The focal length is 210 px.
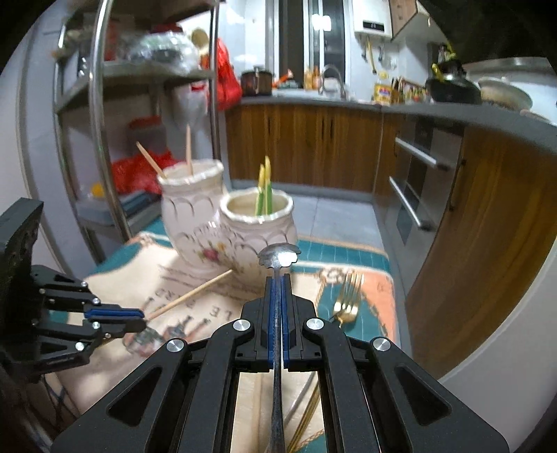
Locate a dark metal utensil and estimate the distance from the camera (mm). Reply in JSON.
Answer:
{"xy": [279, 256], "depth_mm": 129}

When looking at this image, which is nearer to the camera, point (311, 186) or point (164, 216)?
point (164, 216)

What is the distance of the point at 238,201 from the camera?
25.6cm

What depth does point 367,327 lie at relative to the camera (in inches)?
7.91

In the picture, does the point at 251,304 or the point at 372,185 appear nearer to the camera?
the point at 251,304

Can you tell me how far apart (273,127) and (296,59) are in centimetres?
99.8

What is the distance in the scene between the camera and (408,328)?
59.8 cm

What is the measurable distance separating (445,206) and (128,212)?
0.902 metres

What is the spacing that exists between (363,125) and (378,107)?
0.590 feet

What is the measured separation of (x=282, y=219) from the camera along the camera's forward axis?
0.217 m

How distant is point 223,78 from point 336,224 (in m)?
1.263

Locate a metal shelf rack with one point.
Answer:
[97,105]

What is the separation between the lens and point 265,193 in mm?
260

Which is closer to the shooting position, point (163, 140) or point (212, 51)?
point (212, 51)

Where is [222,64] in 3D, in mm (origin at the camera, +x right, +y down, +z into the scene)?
(-382, -1116, 1088)

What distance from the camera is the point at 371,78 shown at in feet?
4.858

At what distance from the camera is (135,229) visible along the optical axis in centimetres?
50.1

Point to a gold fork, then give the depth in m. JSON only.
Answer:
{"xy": [348, 296], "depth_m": 0.239}

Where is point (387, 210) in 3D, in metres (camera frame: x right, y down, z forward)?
(0.625, -0.115, 1.118)

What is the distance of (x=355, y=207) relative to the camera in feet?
5.113
